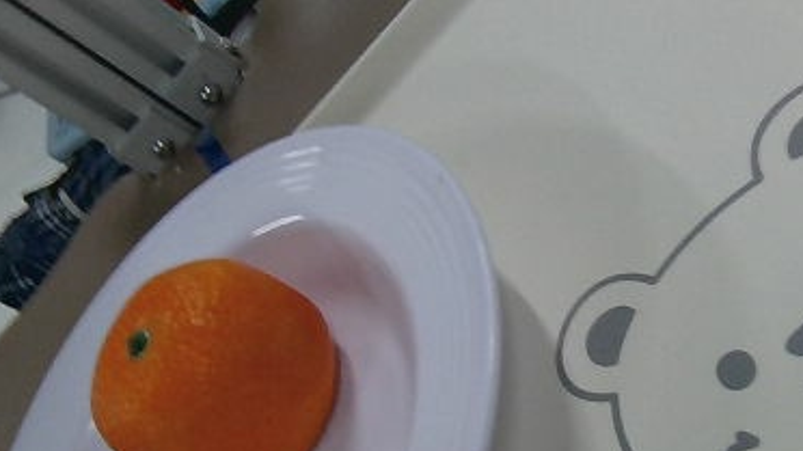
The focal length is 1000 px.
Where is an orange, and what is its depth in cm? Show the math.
Position in the image: (214, 378)
Endpoints: (112, 324), (322, 429)
Span in the image = sqrt((322 - 112)**2 + (429 - 324)**2) = 235 px
Physical span ~ 6.6 cm
Depth = focal length * physical span / span in the image = 1000 * 6.6 / 235 = 28.1 cm
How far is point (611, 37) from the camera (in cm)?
30.1
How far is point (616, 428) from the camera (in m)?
0.243
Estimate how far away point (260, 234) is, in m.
0.317
